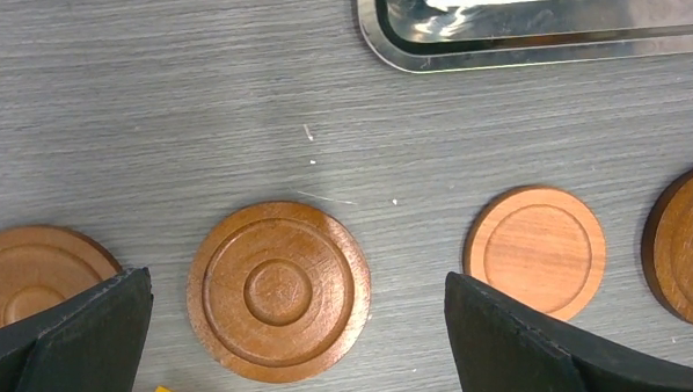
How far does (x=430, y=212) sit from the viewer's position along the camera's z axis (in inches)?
12.41

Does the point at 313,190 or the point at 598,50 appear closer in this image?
the point at 313,190

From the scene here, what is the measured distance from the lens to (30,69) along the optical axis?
0.906 feet

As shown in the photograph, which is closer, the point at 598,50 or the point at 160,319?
the point at 160,319

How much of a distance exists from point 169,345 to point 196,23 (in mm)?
192

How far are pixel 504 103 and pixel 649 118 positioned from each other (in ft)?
0.313

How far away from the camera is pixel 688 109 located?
1.107ft

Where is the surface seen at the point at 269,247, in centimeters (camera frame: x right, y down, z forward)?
(-4.6, 3.1, 29.4)

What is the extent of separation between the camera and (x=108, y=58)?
0.927ft

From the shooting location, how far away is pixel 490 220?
1.030 feet

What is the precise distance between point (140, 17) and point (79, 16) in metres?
0.035

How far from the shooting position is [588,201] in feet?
1.083

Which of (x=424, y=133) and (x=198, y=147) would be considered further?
(x=424, y=133)

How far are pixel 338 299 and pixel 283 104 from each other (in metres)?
0.121

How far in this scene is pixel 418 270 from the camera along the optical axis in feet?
1.035

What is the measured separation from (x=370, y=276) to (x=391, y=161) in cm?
7.2

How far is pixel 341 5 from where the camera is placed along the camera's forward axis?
0.302 m

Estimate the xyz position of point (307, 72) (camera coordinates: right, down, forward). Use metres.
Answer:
(-0.024, -0.073, 0.301)

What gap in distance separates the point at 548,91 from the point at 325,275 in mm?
179

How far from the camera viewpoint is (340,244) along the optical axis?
0.299 m

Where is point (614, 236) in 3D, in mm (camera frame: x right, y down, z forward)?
(171, 26, 334)
